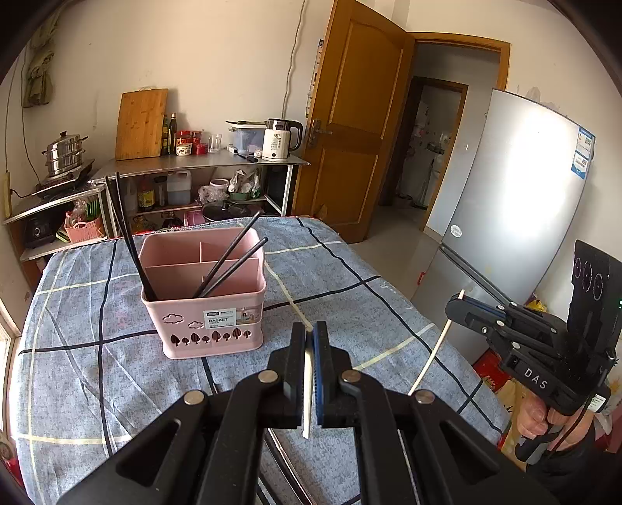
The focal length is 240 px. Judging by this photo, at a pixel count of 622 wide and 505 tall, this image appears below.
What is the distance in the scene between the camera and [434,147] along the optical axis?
3.12 m

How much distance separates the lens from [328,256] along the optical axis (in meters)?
0.53

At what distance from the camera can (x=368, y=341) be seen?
13.85 inches

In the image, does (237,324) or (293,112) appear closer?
(237,324)

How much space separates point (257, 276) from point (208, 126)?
4.625 feet

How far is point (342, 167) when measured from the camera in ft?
5.06

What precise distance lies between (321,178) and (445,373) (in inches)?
55.95

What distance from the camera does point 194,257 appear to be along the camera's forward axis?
0.29m

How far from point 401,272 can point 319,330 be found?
193.7cm

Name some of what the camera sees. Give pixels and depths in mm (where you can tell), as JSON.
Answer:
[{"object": "cloth", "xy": [78, 369]}, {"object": "wooden door", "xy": [350, 128], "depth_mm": 1370}, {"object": "pink divided basket", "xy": [206, 307], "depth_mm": 241}, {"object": "fridge", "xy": [513, 218]}, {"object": "pale wooden chopstick", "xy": [308, 389]}, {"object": "metal shelf", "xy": [202, 163], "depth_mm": 1027}]

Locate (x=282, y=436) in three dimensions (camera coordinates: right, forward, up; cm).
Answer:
(-2.8, 22.0, -19.1)

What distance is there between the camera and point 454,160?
212.4cm

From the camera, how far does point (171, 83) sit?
926 millimetres

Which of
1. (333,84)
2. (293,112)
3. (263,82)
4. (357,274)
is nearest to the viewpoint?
(357,274)

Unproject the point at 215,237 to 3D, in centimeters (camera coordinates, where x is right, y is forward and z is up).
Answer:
(-12.0, 29.4, 3.9)

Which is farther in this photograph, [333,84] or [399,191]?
[399,191]

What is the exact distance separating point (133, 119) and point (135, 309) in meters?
1.32

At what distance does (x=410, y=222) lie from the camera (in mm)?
2946
